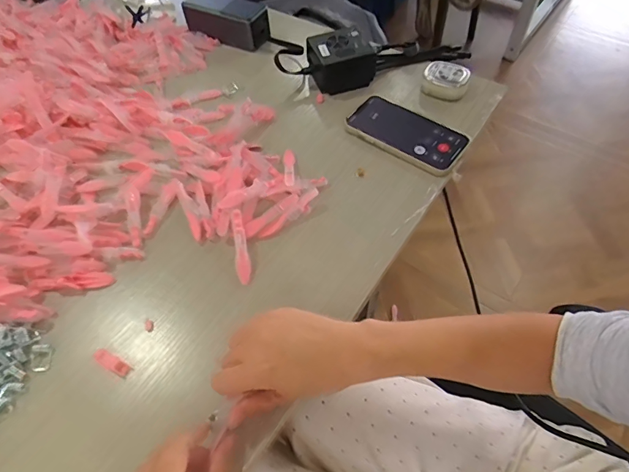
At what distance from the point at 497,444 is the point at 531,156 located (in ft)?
4.447

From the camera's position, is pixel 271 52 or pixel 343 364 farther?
pixel 271 52

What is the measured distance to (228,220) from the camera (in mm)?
446

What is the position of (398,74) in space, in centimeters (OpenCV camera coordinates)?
(11.5, -22.1, 58.4)

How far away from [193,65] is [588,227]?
131.2 centimetres

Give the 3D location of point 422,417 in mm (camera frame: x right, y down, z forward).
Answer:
(107, 180, 421)

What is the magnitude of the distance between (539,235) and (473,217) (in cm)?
21.4

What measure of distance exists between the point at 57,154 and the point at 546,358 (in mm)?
555

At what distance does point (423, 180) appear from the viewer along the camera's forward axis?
0.491m

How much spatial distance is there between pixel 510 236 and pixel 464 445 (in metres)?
1.068

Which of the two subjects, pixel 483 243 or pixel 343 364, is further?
pixel 483 243

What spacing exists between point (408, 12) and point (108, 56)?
163.2cm

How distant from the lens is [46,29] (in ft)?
2.189

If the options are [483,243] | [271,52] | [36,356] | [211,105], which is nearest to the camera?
[36,356]

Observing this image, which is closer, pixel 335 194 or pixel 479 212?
pixel 335 194

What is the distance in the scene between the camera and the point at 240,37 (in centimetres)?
63.8

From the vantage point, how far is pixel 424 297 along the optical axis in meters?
1.241

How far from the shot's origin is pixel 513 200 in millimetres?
1415

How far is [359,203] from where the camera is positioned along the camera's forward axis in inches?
18.79

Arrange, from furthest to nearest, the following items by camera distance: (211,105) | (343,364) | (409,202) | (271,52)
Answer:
(271,52) > (211,105) > (409,202) > (343,364)

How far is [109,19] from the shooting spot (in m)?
0.682

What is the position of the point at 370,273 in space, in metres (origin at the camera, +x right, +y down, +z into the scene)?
(0.057, 0.038, 0.434)

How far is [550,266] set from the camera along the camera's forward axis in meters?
1.334
